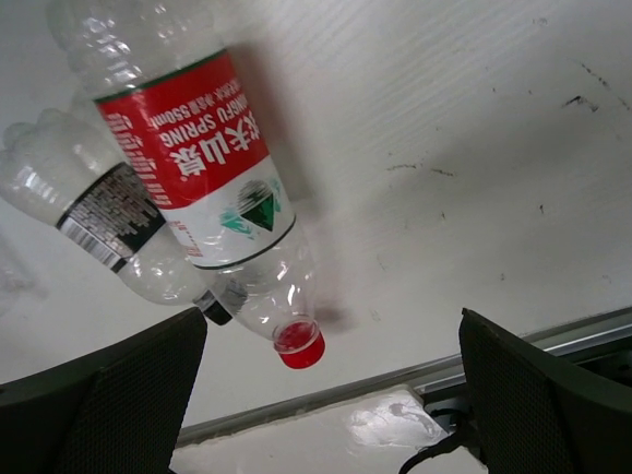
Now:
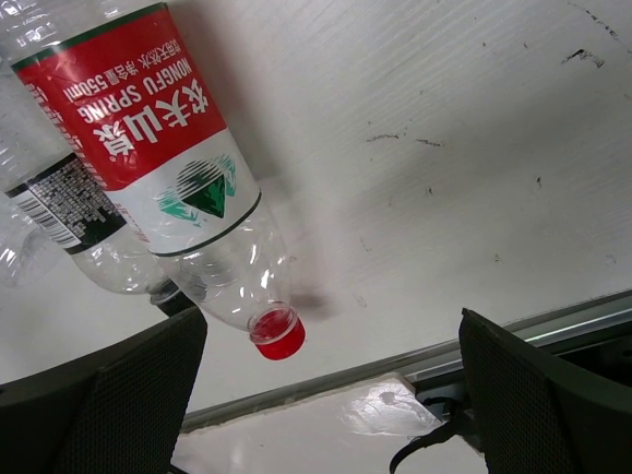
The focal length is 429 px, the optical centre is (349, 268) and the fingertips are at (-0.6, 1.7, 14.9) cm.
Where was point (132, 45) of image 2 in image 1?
[209, 81]
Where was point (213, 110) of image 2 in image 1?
[262, 138]
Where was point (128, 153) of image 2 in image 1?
[199, 173]
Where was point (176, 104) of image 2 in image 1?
[240, 131]
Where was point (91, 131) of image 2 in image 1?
[168, 154]
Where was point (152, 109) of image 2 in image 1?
[222, 135]
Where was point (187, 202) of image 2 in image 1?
[245, 217]
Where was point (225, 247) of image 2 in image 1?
[265, 261]
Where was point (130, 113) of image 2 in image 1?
[205, 138]
